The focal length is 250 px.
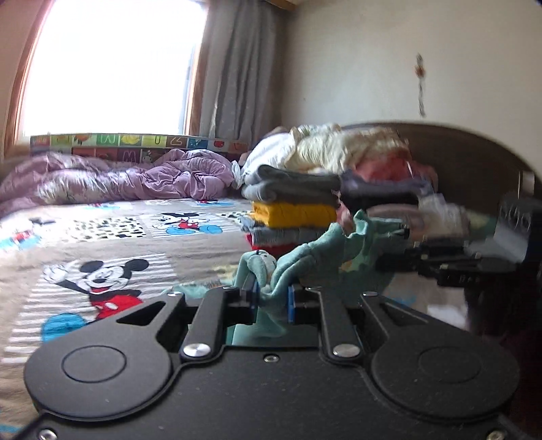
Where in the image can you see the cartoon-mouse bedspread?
(102, 244)

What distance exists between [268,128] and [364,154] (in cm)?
132.4

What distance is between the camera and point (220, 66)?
171.7 centimetres

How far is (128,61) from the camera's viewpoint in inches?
54.09

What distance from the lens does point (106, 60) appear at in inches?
49.50

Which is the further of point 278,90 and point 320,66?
point 278,90

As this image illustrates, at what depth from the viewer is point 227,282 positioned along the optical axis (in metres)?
0.452

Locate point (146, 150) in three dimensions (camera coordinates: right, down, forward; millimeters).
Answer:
(-872, -469, 1548)

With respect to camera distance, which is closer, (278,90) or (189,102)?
(189,102)

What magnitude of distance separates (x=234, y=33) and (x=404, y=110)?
1.496 m

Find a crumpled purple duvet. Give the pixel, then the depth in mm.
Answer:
[119,179], 1215 mm

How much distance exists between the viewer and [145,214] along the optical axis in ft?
3.100

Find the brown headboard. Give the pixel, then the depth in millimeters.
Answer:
[457,162], 968 millimeters

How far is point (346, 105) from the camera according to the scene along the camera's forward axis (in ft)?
5.176

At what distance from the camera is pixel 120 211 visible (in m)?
0.932

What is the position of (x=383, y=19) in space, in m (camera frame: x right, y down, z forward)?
(0.768, -1.381, 1.212)

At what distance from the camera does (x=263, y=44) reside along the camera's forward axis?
6.071 ft

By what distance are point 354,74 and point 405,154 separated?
87.3cm

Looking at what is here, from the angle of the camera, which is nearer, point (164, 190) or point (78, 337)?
point (78, 337)

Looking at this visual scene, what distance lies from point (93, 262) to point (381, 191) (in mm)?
719
